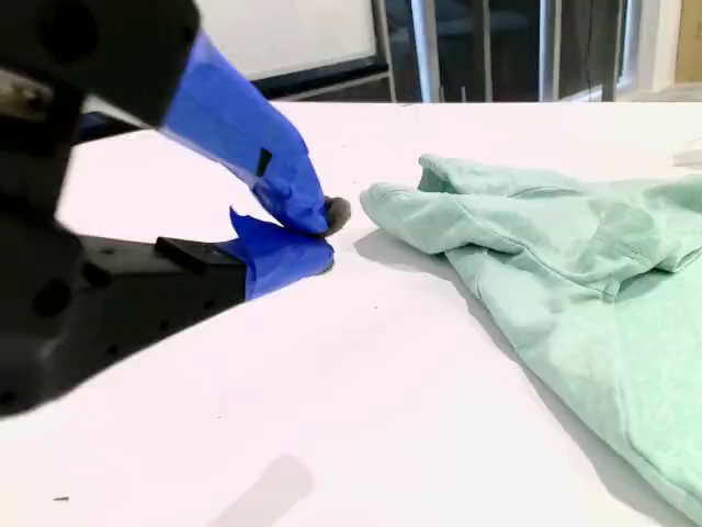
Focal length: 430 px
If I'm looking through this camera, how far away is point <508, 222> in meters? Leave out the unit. 0.21
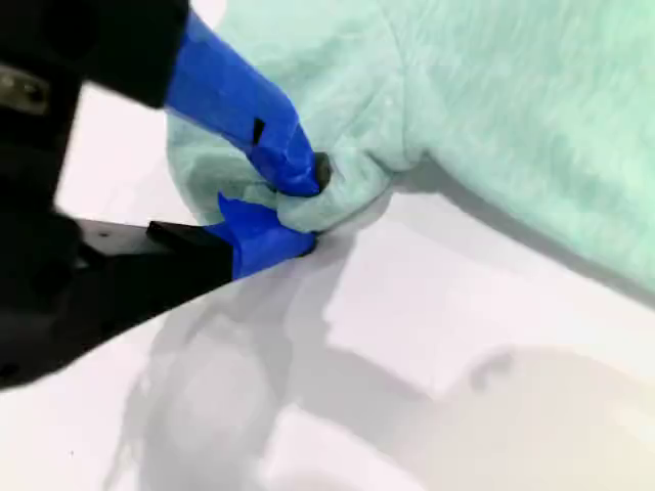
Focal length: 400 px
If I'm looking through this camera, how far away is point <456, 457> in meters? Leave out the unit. 0.10
